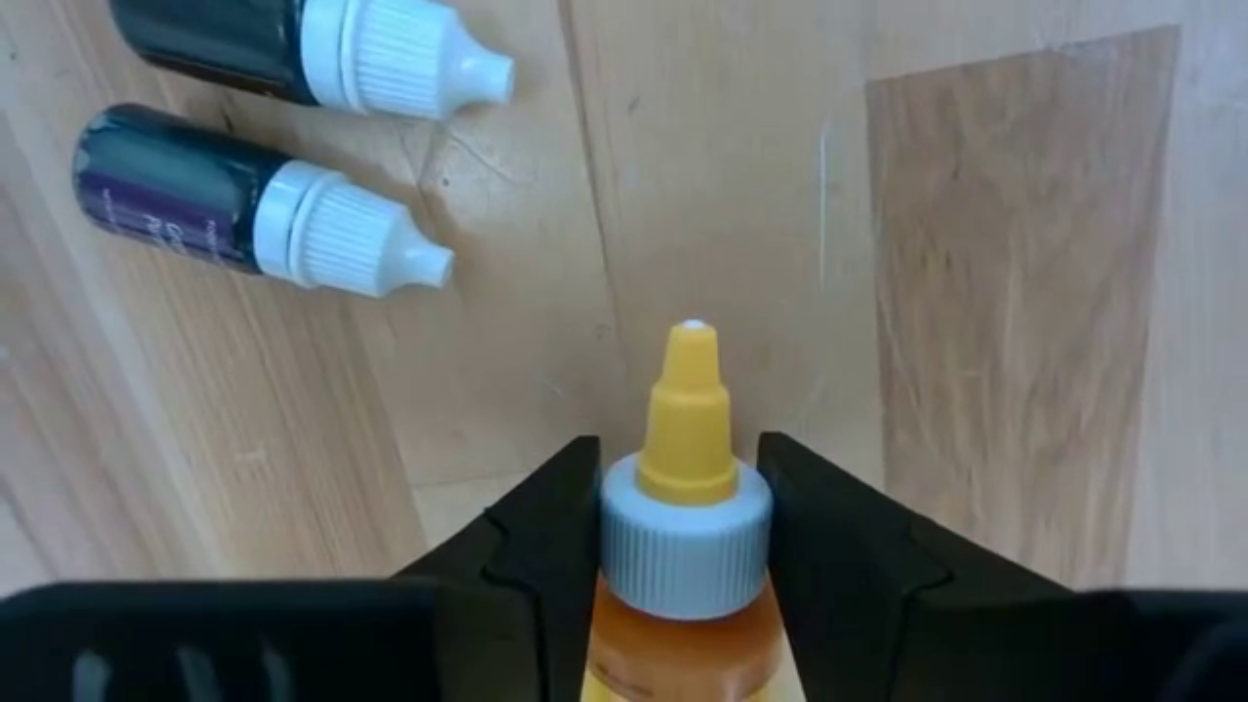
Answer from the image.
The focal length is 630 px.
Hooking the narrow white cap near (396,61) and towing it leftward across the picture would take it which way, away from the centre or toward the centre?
away from the centre
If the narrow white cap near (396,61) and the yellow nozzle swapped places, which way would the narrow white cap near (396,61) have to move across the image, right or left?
right
